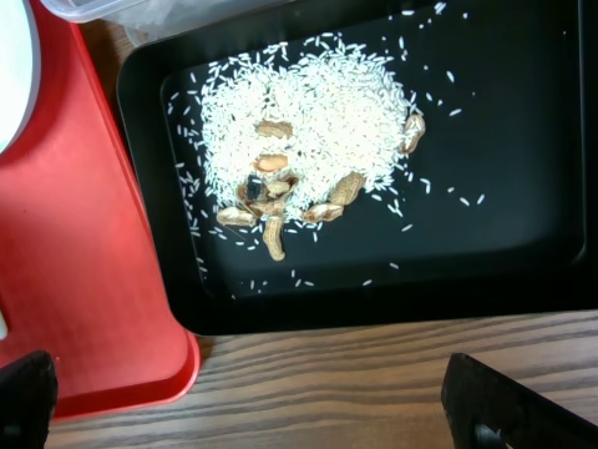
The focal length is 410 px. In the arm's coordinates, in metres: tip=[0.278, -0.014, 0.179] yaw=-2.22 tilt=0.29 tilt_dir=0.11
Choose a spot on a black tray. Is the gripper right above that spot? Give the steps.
Black tray: at (536, 251)
Going straight down, the gripper lands at: (306, 217)
Offset right in the image ≈ 0.141 m
Offset up in the image ≈ -0.015 m
Image right, in the arm's axes = (cos(yaw), sin(yaw)) = (cos(-2.22), sin(-2.22)) = (-0.605, -0.797)
Image up, in the arm's axes = (-sin(yaw), cos(yaw)) = (0.797, -0.605)
Move = offset right · image right + offset up · image up = 0.141 · (-0.605, -0.797) + (-0.015) · (0.797, -0.605) = (-0.097, -0.103) m
Target = tip + move = (0.278, -0.014) + (-0.097, -0.103) = (0.181, -0.117) m
Length of the move = √((-0.097)² + (-0.103)²) = 0.141 m
Lined up (within 0.02 m)? 0.141 ≥ 0.02, so no
